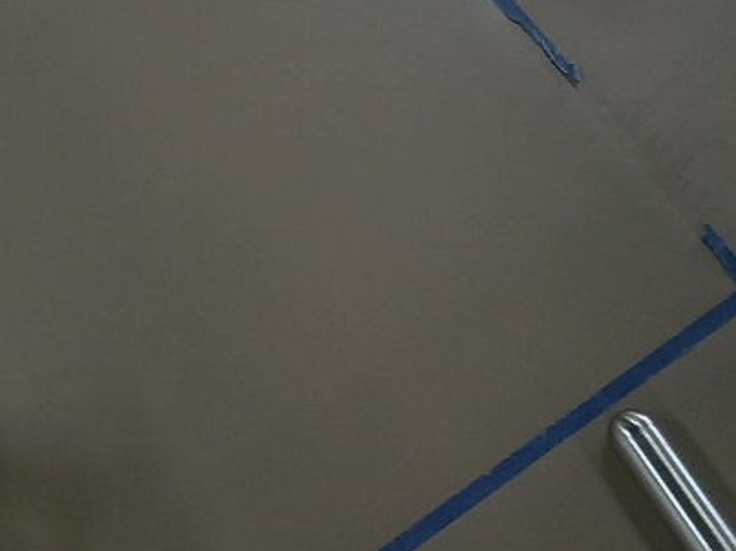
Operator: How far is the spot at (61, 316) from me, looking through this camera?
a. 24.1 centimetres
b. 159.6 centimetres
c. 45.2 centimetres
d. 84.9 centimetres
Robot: c
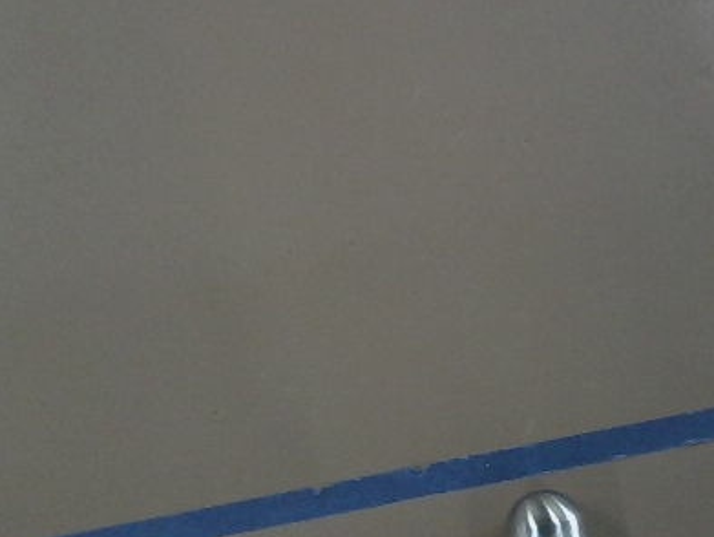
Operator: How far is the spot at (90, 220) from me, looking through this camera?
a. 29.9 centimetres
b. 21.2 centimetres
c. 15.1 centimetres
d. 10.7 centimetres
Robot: a
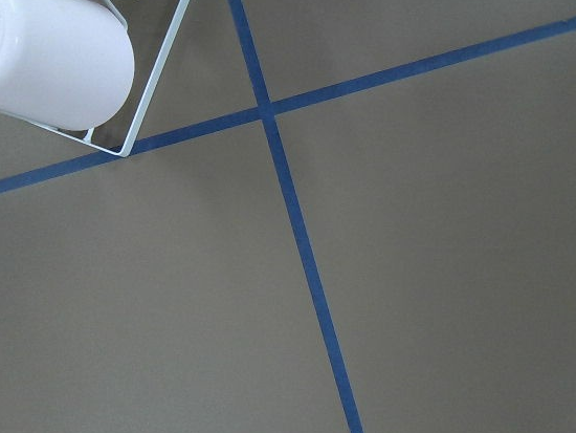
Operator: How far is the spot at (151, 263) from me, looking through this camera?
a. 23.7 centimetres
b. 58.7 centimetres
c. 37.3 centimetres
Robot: c
